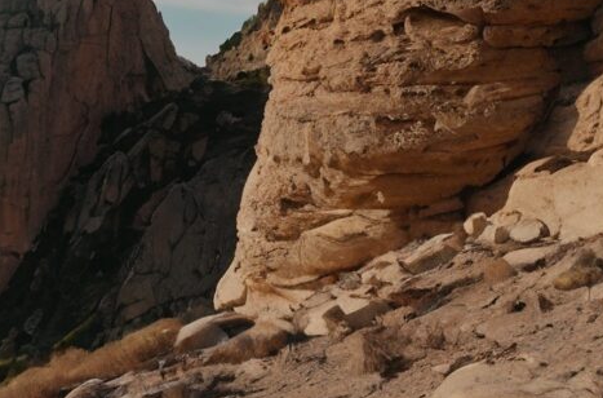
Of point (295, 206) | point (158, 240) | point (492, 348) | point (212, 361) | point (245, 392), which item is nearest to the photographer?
point (492, 348)

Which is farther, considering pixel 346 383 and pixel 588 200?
pixel 588 200

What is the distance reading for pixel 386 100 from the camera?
13682 millimetres

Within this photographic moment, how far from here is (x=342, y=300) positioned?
13.6 m

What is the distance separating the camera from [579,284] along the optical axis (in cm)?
1013

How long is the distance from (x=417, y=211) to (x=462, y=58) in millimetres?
3015

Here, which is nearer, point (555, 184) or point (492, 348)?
point (492, 348)

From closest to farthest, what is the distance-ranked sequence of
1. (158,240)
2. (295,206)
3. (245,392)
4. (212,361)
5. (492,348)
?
1. (492,348)
2. (245,392)
3. (212,361)
4. (295,206)
5. (158,240)

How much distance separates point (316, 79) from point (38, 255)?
2804 centimetres

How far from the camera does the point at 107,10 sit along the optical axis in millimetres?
43914

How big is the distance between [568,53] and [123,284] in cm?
2658

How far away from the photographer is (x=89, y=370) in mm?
15707

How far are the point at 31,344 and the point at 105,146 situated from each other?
13293 millimetres

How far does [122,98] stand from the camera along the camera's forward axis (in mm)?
44172

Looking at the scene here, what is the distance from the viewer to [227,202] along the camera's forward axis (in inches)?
1484

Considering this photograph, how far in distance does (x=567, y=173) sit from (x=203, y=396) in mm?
7094

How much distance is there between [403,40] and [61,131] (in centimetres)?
3123

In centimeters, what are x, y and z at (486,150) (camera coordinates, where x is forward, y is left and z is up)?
(1368, -333, 86)

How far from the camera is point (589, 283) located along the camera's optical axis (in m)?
10.1

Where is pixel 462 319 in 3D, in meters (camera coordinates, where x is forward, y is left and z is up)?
(10.68, -2.32, -1.77)

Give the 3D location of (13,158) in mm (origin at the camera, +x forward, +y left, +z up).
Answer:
(38610, 16028, 2268)

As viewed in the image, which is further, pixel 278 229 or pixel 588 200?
pixel 278 229

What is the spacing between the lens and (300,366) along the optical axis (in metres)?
11.6
